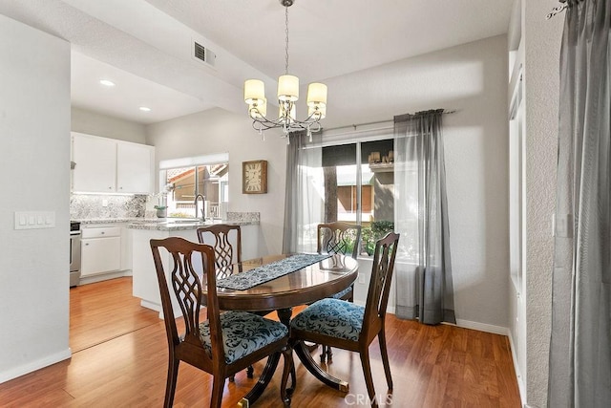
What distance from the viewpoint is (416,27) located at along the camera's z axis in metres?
2.70

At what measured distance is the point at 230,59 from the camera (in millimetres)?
3254

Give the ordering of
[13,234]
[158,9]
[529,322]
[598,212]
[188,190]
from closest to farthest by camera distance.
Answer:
[598,212], [529,322], [13,234], [158,9], [188,190]

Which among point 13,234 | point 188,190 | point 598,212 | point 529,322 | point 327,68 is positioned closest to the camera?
point 598,212

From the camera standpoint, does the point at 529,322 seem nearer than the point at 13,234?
Yes

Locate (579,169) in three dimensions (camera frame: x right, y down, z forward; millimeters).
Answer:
(1018, -128, 1134)

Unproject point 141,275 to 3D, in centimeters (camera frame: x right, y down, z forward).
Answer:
(-188, 82, 351)

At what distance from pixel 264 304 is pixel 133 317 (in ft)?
8.01

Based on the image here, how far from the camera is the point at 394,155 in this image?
3.23 metres

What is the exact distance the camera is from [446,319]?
2961mm

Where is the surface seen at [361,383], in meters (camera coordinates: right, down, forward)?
(0.37, 1.19, 2.02)

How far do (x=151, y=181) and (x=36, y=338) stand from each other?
3.83 m

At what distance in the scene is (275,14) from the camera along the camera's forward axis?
2520 millimetres

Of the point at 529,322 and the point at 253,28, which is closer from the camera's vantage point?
the point at 529,322

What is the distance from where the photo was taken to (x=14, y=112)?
206 centimetres

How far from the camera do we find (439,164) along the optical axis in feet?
9.71

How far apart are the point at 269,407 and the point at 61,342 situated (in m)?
1.73

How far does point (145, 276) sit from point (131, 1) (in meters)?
2.69

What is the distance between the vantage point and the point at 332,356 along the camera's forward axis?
2.39 meters

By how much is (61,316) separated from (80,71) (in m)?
2.79

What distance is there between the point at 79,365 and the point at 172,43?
9.00 ft

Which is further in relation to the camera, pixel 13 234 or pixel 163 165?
pixel 163 165

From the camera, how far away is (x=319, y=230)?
2.96 m
